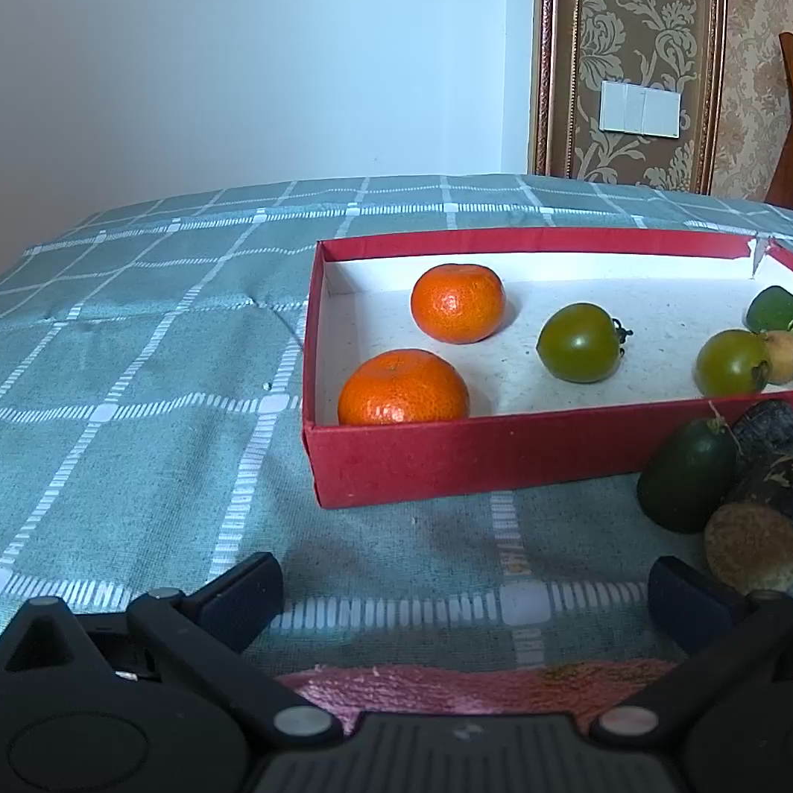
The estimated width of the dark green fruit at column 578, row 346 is 4 centimeters.
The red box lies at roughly 17 centimeters from the camera.
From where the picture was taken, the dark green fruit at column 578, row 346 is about 23 centimeters away.
